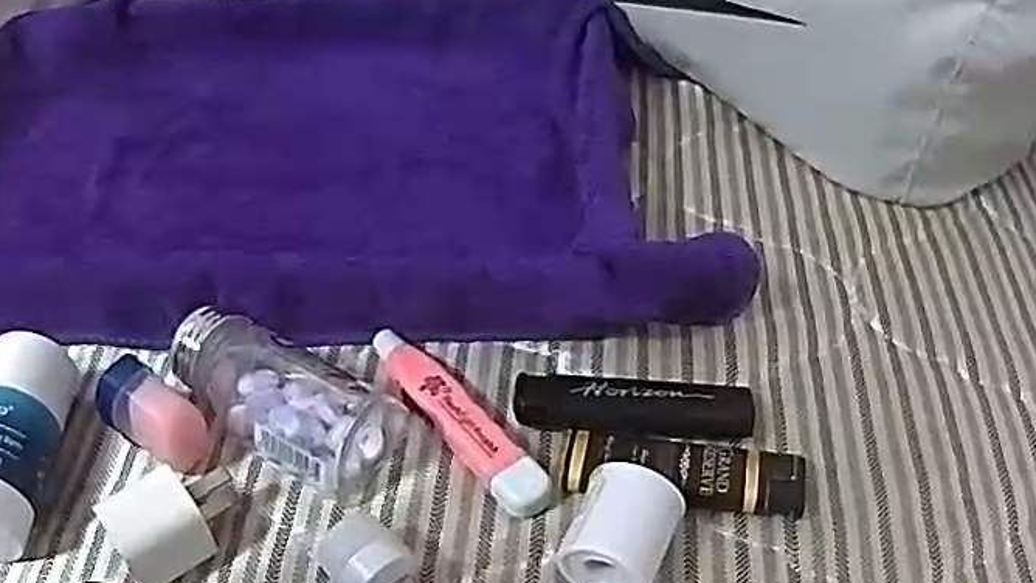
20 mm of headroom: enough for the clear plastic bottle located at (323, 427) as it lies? Nope
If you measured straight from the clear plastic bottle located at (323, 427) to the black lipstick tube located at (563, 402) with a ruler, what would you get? Somewhere around 79 mm.
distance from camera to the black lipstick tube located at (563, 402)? About 314 mm.
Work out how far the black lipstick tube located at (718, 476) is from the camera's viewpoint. Close to 297 mm.
